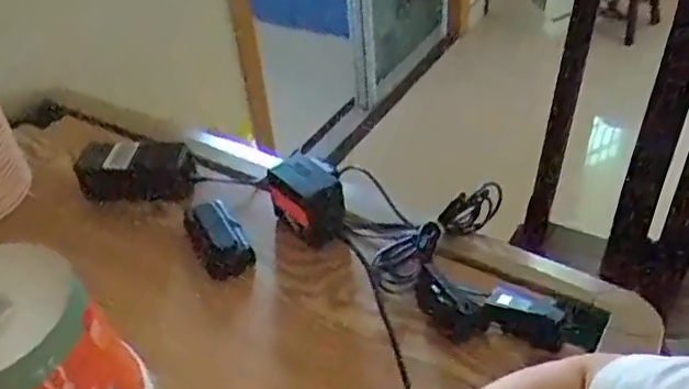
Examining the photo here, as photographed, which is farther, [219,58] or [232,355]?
[219,58]

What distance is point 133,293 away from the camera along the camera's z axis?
2.267ft

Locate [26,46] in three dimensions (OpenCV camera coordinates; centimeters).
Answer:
(-90.2, -41.9, 189.2)

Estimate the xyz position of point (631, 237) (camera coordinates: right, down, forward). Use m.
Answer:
(0.471, 0.071, 1.093)

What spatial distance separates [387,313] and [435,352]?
6.0 cm

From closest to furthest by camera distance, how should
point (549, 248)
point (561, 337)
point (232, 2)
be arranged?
point (561, 337), point (549, 248), point (232, 2)

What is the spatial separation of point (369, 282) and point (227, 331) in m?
0.145

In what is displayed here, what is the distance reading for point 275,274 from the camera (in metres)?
0.692

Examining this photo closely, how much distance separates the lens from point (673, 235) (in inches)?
42.16

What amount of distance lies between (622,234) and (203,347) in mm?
767

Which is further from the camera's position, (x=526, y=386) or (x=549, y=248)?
(x=549, y=248)

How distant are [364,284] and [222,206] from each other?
7.98 inches

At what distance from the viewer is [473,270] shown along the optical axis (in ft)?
2.142

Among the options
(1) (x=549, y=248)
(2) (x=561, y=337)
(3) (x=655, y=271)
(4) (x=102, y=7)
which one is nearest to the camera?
(2) (x=561, y=337)

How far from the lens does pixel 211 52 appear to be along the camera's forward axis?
1560 mm

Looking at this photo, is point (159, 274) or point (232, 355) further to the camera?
point (159, 274)

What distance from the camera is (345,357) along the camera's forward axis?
607 mm

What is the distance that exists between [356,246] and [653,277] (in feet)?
2.199

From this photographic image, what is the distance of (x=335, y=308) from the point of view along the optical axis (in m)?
0.647

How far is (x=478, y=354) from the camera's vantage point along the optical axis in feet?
1.942

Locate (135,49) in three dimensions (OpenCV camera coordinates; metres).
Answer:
(-0.519, -0.358, 1.653)

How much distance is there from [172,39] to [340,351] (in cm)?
113.5

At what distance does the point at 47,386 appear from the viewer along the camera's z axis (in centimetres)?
44.8
